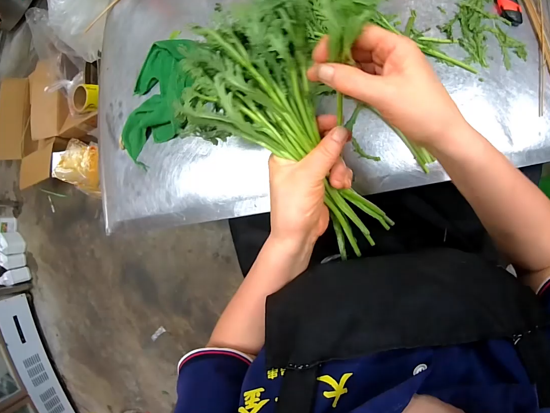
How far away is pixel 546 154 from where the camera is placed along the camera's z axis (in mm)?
331

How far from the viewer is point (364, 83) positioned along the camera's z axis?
19.0 centimetres

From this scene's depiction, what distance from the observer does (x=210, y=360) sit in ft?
0.913

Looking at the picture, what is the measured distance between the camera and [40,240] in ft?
5.154

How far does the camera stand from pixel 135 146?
0.478 m

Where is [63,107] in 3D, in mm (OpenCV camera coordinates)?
(-984, -422, 1122)

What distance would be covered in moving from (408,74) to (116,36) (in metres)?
0.584

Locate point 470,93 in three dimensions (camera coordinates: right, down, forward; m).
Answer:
(0.271, -0.156, 0.351)

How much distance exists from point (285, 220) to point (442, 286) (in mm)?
147

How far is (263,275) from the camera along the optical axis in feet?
0.982

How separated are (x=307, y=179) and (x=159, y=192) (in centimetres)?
29.9

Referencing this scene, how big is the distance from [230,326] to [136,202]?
27.5 centimetres

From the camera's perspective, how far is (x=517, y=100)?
1.094ft

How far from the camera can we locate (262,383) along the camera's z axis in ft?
0.689

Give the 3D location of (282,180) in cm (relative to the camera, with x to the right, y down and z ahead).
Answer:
(0.7, -2.3, 27.4)

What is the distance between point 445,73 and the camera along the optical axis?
36.1cm

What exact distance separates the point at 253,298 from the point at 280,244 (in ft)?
0.240
